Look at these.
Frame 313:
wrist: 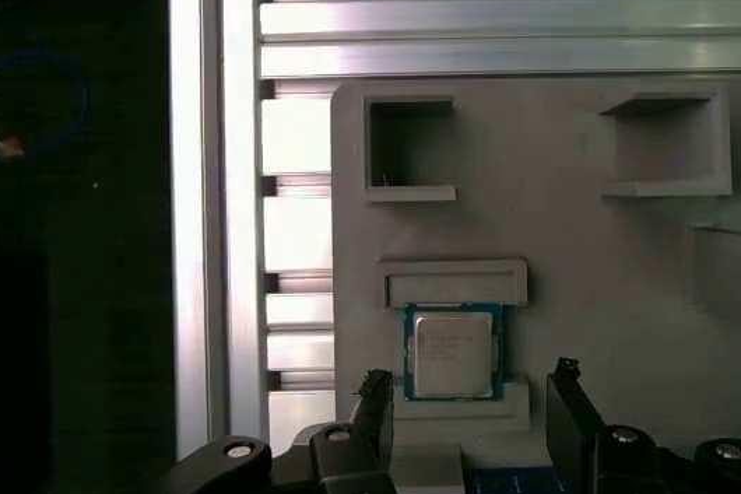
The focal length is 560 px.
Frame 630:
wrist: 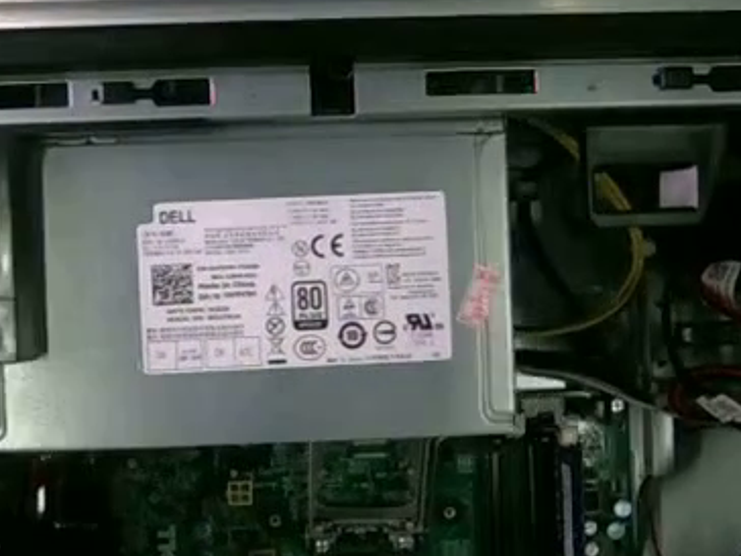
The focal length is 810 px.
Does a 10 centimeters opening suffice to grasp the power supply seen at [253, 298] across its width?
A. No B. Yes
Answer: B. Yes
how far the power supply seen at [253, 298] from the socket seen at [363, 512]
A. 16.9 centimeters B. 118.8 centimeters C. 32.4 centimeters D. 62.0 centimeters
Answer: A. 16.9 centimeters
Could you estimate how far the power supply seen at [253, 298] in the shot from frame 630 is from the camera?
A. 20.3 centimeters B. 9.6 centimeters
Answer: A. 20.3 centimeters
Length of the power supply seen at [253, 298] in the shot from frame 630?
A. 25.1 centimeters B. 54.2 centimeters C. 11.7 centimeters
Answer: C. 11.7 centimeters
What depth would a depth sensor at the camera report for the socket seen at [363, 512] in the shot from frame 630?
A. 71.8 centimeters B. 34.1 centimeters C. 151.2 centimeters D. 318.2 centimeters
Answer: B. 34.1 centimeters
